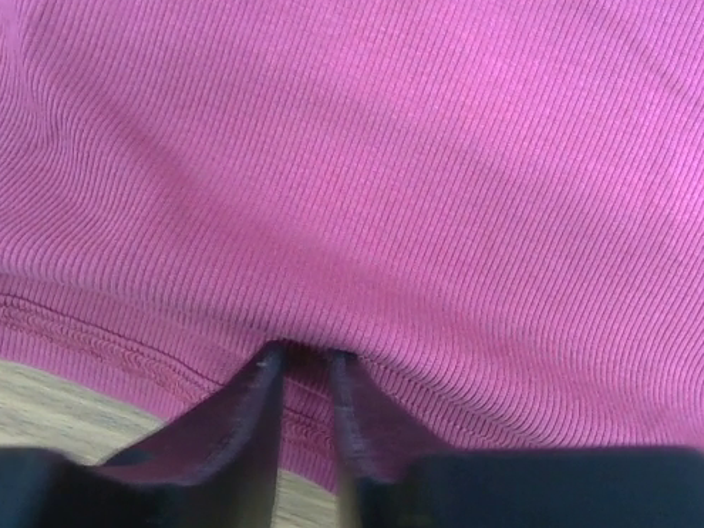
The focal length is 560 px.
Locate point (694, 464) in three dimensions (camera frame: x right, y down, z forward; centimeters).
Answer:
(2.1, 1.2, 3.4)

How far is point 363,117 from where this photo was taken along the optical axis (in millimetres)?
141

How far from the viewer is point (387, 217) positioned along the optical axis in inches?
5.73

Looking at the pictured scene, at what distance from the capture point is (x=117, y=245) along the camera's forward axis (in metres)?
0.135

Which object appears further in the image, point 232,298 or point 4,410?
point 4,410

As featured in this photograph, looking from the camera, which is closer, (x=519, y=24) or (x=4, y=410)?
(x=519, y=24)

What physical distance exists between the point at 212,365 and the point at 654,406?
0.120 meters

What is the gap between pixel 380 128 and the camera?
5.57 inches

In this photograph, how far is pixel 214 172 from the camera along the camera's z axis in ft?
0.471

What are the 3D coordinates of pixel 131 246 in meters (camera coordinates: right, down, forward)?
(-0.054, -0.004, 0.136)

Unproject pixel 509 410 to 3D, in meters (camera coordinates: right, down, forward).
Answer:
(0.041, 0.038, 0.146)

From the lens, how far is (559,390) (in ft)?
0.486

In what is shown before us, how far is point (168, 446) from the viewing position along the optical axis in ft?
0.254

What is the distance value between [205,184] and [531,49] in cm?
8.6

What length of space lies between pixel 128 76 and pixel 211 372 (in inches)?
3.17

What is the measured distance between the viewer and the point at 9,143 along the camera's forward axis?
0.142m

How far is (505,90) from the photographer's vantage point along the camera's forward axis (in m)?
0.138

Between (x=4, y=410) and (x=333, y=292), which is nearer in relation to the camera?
(x=333, y=292)

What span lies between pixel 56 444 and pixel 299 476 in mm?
76

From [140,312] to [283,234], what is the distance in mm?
47

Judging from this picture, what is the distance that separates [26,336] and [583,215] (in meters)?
0.154
